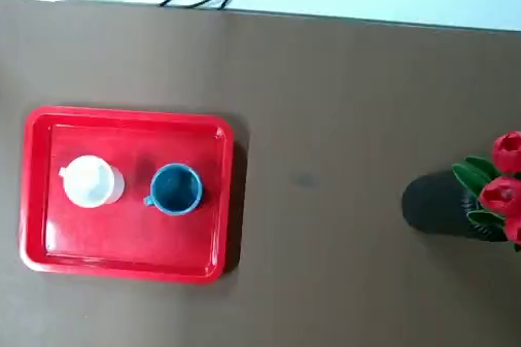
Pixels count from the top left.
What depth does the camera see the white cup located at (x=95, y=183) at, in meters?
0.587
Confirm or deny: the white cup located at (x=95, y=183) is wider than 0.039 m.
yes
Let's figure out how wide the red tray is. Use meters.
0.331
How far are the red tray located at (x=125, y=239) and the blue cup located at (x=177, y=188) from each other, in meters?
0.122
